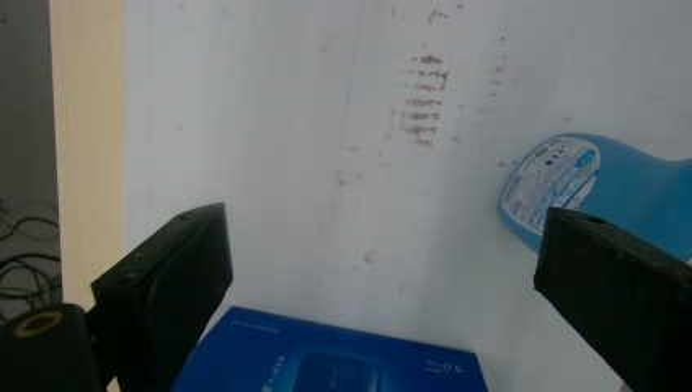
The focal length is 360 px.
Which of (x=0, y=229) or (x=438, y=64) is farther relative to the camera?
(x=0, y=229)

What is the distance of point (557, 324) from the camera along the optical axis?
1.044 ft

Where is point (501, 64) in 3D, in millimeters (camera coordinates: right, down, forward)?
(120, -102, 273)

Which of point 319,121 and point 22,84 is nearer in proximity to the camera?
point 319,121

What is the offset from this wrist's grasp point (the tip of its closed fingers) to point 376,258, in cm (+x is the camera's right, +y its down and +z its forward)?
(1.7, 4.8, 20.4)

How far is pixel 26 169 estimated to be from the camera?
1.096m

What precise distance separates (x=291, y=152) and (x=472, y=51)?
0.165 metres

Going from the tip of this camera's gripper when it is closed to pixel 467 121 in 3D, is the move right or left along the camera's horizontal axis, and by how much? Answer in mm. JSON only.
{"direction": "right", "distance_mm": 88}

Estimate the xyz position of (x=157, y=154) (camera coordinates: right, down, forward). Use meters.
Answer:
(-0.164, -0.037, 0.307)

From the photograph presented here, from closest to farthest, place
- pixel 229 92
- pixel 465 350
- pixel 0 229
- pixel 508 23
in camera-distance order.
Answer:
pixel 508 23
pixel 229 92
pixel 465 350
pixel 0 229

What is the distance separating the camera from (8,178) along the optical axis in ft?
3.621

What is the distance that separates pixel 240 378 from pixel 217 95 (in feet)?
0.733

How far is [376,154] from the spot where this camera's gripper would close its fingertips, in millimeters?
190

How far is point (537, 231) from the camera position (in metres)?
0.222

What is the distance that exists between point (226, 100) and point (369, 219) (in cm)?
15.9

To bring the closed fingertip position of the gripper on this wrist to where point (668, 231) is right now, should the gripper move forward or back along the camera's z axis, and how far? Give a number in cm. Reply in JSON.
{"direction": "forward", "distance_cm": 4.7}

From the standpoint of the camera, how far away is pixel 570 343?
1.056 feet

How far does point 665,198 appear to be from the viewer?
16.6 cm

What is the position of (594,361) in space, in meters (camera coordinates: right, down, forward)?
(0.230, 0.153, 0.325)

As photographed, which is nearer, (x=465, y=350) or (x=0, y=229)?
(x=465, y=350)

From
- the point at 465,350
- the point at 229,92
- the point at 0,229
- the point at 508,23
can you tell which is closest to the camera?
the point at 508,23

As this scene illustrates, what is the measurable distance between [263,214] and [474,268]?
7.58 inches

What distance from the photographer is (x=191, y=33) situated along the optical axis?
284 millimetres

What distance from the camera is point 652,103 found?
27.1 cm

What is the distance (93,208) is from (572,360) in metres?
0.462

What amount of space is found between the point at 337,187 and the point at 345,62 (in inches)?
4.01

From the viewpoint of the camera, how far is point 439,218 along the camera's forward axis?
0.998 ft
